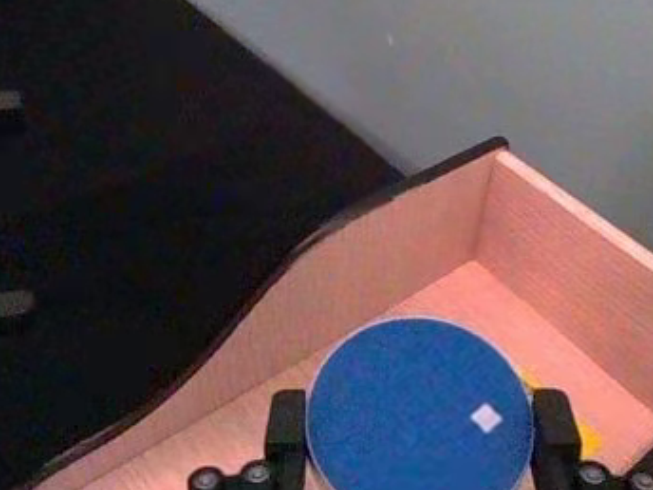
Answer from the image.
From the viewpoint of this photo, pixel (454, 245) is 28 cm away.
The range from the camera to pixel (513, 430) is 15 cm.
Pixel (114, 52) has a depth from the camera of 56 cm.
